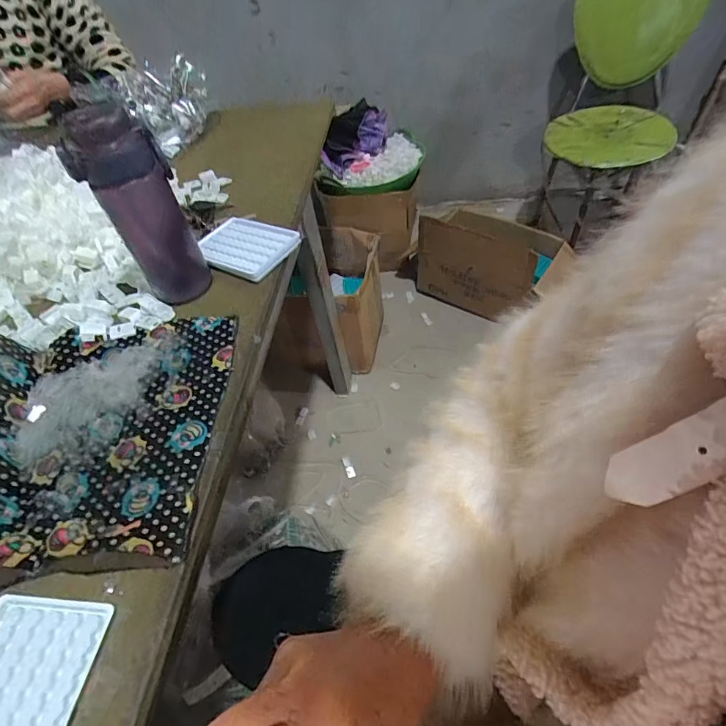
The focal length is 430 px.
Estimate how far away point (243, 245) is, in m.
0.572
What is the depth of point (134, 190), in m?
0.436
